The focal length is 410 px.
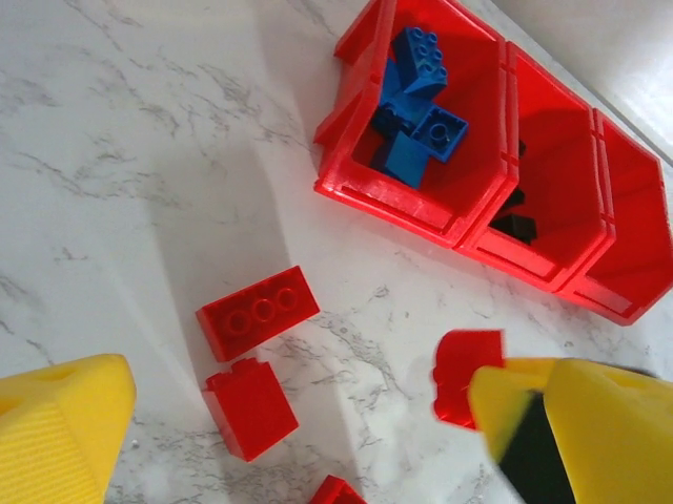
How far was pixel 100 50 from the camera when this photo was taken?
0.25 m

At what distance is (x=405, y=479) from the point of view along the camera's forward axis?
27.3cm

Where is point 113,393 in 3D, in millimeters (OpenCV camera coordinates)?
(-48, 31, 88)

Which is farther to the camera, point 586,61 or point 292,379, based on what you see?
point 586,61

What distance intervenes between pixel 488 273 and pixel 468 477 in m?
0.17

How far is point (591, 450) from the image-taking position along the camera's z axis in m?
0.08

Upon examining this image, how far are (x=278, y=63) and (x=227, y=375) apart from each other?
9.15 inches

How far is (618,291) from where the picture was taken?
1.380 feet

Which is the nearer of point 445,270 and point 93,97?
point 93,97

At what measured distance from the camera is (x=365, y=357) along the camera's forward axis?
0.28 meters

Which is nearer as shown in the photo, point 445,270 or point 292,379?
point 292,379

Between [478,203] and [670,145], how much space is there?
0.60m

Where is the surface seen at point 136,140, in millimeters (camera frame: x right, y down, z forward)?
(-119, -66, 245)

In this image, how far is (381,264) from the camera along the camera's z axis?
0.31 meters

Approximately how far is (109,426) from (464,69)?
363 millimetres

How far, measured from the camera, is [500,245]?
0.33 meters

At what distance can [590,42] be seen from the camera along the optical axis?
0.55m
